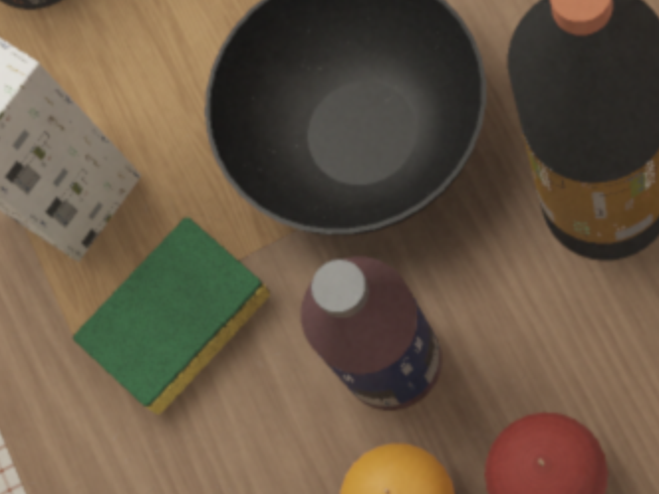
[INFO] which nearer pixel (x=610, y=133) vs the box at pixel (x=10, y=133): Pixel (x=610, y=133).
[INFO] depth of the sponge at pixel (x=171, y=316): 1111 millimeters.
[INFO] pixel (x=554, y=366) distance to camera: 1081 millimeters.
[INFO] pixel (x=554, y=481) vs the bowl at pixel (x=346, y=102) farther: The bowl at pixel (x=346, y=102).
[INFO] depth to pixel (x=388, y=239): 1130 millimeters.
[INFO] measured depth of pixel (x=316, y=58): 1163 millimeters.
